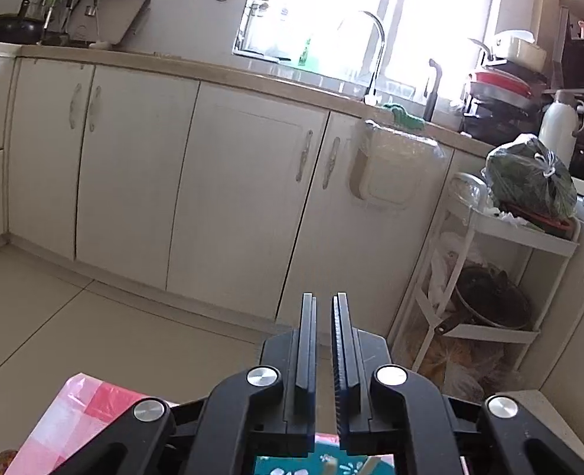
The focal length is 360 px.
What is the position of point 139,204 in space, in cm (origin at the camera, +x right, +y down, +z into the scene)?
(-46.3, -9.5, 103.1)

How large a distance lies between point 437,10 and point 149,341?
5.653 ft

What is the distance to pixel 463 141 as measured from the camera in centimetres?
90.9

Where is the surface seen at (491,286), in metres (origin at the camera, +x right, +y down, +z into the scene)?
(0.565, 0.149, 0.920)

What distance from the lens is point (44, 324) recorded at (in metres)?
0.881

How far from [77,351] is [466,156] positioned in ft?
4.005

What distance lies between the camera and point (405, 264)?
1035 mm

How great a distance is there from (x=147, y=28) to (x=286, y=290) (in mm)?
1246

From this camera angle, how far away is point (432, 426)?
0.061m

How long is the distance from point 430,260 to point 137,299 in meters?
0.944

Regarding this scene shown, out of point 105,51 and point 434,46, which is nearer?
point 105,51

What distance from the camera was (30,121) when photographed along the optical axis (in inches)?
37.61

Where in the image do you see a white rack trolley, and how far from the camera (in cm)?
[519,230], 70.9 cm

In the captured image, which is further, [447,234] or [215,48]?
[215,48]

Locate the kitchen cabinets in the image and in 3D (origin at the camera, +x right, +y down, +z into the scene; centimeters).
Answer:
(232, 195), at (-16.6, -11.5, 100.3)

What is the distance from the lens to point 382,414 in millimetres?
73

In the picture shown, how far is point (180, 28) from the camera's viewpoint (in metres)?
1.316

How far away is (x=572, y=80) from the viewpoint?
0.995 meters

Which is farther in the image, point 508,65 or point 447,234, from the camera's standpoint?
point 508,65
